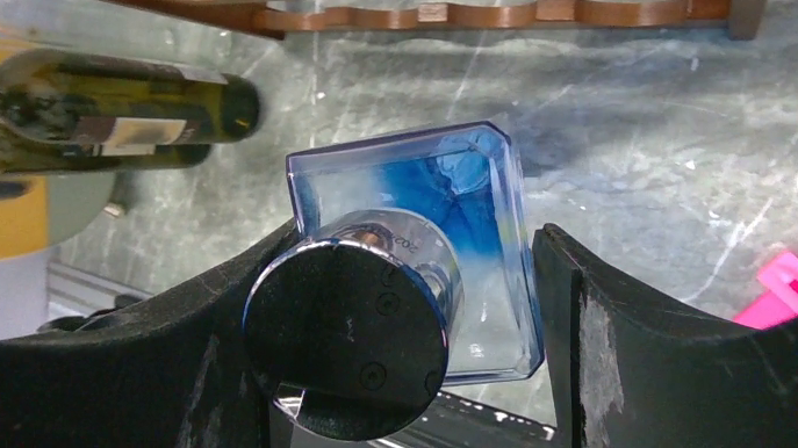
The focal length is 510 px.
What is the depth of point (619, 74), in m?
0.36
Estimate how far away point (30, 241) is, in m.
0.56
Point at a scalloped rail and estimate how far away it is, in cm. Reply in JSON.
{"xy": [701, 9], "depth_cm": 29.8}
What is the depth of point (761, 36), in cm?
31.7
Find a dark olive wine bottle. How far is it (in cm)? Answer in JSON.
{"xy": [74, 99], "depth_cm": 38.2}
